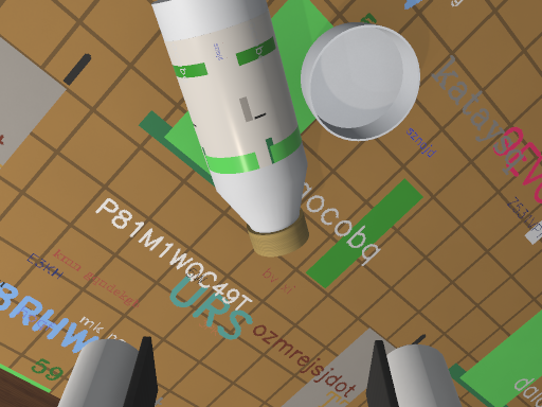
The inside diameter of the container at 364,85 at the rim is 52 millimetres.
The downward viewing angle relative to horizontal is 64 degrees.
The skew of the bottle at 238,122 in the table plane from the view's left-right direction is 75 degrees.
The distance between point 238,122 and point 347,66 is 73 millimetres.
